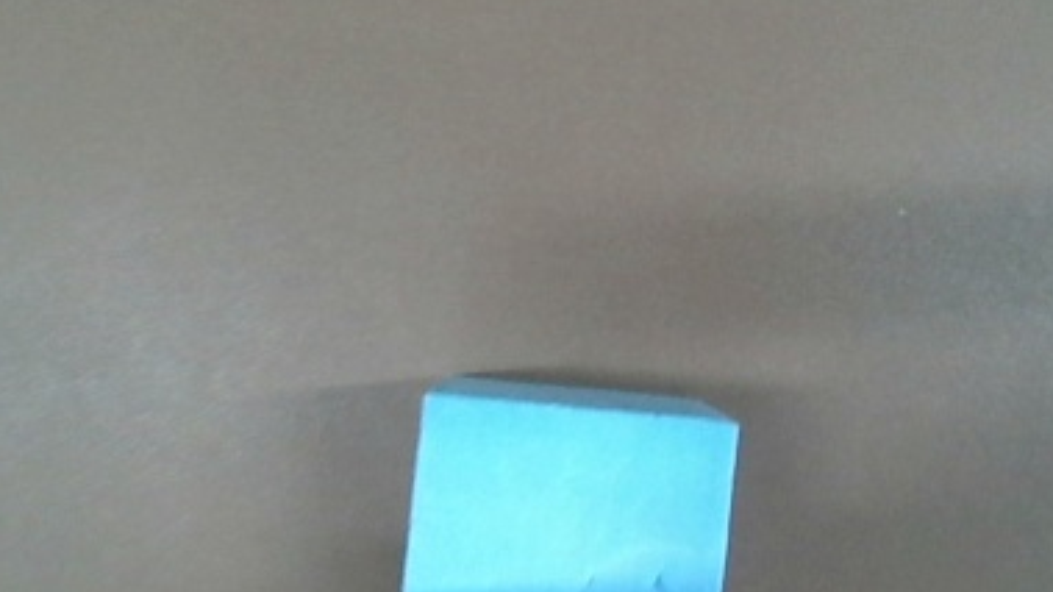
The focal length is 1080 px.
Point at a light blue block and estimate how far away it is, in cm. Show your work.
Location: (570, 510)
Opposite edges: (410, 539), (723, 571)
Apparent size = sqrt((723 - 410)^2 + (571 - 539)^2) = 315 px
Actual size: about 5.9 cm
Distance = focal length * actual size / apparent size = 1080 * 5.9 / 315 = 20.2 cm
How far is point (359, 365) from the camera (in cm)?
25.9
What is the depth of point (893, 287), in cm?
25.8
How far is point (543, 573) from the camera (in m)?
0.202
